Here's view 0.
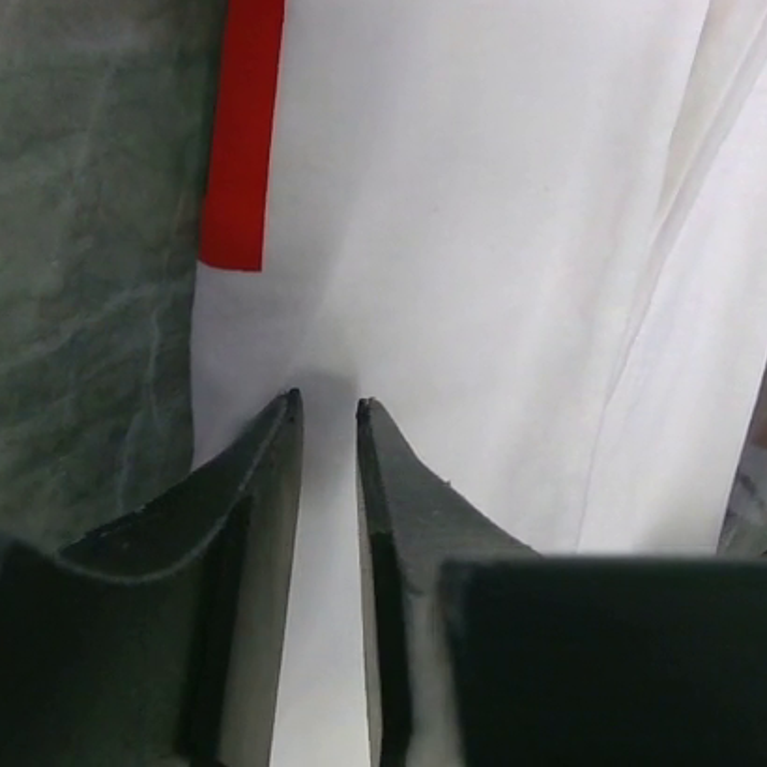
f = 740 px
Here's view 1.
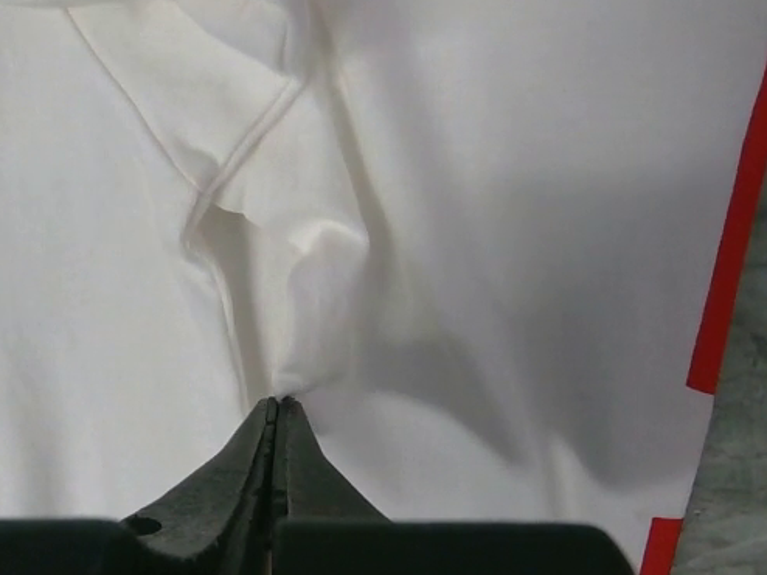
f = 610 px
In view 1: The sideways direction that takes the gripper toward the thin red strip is right.
